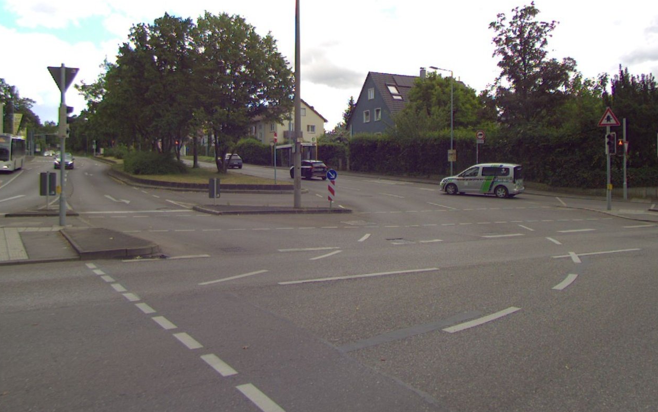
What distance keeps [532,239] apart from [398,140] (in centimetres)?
3389

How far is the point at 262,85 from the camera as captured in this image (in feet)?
119

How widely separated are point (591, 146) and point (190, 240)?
2825cm

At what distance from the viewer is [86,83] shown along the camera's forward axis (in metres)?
51.8

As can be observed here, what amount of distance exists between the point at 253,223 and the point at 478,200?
1375 centimetres

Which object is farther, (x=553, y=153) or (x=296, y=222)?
(x=553, y=153)

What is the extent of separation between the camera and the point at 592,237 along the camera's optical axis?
1319 cm

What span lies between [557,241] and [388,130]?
3640cm

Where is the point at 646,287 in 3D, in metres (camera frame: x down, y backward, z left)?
(1.04, -7.39, -4.25)

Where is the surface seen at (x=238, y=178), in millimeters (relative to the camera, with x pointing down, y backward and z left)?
(-1521, -29863, 5301)

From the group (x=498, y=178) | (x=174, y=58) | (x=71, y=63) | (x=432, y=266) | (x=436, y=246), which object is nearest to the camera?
(x=432, y=266)

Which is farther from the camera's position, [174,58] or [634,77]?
[174,58]

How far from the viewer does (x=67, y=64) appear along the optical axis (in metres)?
13.4

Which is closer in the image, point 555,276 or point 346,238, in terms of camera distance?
point 555,276

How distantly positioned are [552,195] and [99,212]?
74.8ft

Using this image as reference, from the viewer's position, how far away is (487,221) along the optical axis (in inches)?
660

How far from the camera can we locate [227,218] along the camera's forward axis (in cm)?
1573

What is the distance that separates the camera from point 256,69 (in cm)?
3436

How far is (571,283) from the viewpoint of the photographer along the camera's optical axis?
7.43 metres

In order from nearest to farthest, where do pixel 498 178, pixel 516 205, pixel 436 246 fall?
pixel 436 246, pixel 516 205, pixel 498 178

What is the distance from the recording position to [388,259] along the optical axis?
9445mm

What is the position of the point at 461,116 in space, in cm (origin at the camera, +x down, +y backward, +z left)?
(-831, -5026, -1265)

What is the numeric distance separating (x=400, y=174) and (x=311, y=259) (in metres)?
33.9
